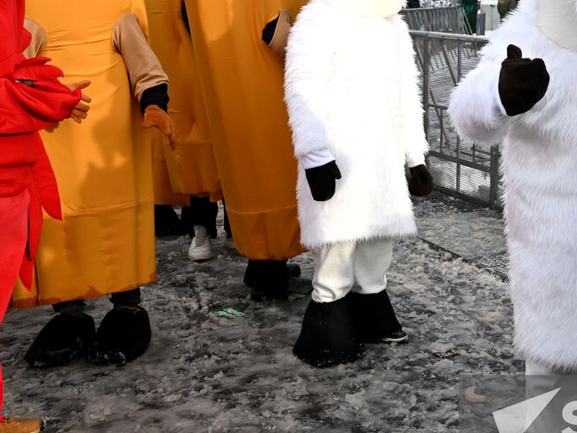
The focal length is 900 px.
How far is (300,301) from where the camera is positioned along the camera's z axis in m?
5.07

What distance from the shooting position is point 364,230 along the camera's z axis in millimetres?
4069

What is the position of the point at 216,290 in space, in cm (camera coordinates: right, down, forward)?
(-40, 42, 536)

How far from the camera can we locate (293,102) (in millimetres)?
3945

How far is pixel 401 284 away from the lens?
5.20 metres

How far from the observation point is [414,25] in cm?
1220

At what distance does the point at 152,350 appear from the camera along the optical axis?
452cm

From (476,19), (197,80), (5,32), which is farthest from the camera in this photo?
(476,19)

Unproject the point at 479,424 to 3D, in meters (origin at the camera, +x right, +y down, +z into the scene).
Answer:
(0.74, 0.81, 3.50)

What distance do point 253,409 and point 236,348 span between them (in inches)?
27.4

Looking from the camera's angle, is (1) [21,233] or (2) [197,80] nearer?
(1) [21,233]

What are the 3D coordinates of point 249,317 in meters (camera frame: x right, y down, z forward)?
(-0.20, 0.53, 4.88)

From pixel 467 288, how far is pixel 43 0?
2.68 m

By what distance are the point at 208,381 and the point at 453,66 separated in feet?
11.2

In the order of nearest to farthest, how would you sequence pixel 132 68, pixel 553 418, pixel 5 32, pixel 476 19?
pixel 553 418
pixel 5 32
pixel 132 68
pixel 476 19

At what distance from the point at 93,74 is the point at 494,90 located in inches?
80.5

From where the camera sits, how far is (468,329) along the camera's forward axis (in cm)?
446

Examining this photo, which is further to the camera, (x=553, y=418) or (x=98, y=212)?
(x=98, y=212)

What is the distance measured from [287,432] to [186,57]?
8.41 feet

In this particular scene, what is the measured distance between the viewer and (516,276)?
2736mm

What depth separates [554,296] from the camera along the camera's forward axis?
2.62 meters

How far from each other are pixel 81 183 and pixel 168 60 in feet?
5.20

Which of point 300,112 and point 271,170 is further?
point 271,170
